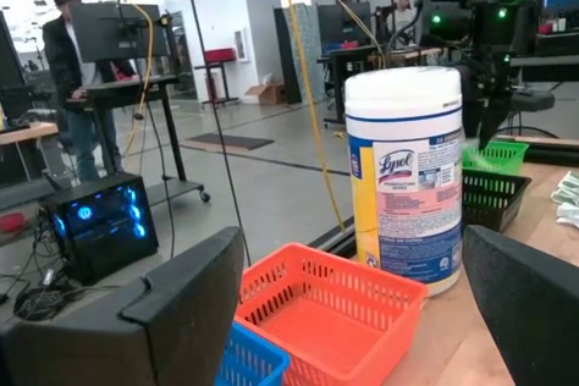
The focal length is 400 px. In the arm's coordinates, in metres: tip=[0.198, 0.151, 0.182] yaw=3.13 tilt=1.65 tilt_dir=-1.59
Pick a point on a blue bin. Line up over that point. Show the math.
Blue bin: at (255, 362)
Going straight down, the gripper lands: below the picture
Error right in the picture: about -0.069 m
Error up in the picture: about 0.123 m
Picture right, in the arm's axes = (cos(yaw), sin(yaw)) = (cos(3.13), sin(3.13)) = (-1.000, 0.012)
Picture up, in the arm's axes = (-sin(yaw), cos(yaw)) = (-0.012, -1.000)
Move = error right * picture right + error up * picture up = -0.069 * (-1.000, 0.012) + 0.123 * (-0.012, -1.000) = (0.068, -0.124) m
New position = tip + move = (0.198, 0.151) + (0.068, -0.124) = (0.266, 0.027) m
Distance to move = sqrt(0.068^2 + (-0.124)^2) = 0.141 m
Already lined up (within 0.02 m)? 0.141 >= 0.02, so no
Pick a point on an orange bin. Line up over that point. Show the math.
Orange bin: at (334, 308)
Going straight down, the gripper lands: below the picture
Error right in the picture: about -0.016 m
Error up in the picture: about 0.227 m
Picture right, in the arm's axes = (cos(yaw), sin(yaw)) = (cos(3.13), sin(3.13)) = (-1.000, 0.012)
Picture up, in the arm's axes = (-sin(yaw), cos(yaw)) = (-0.012, -1.000)
Move = error right * picture right + error up * picture up = -0.016 * (-1.000, 0.012) + 0.227 * (-0.012, -1.000) = (0.013, -0.227) m
New position = tip + move = (0.198, 0.151) + (0.013, -0.227) = (0.211, -0.076) m
Distance to move = sqrt(0.013^2 + (-0.227)^2) = 0.227 m
Already lined up (within 0.02 m)? 0.227 >= 0.02, so no
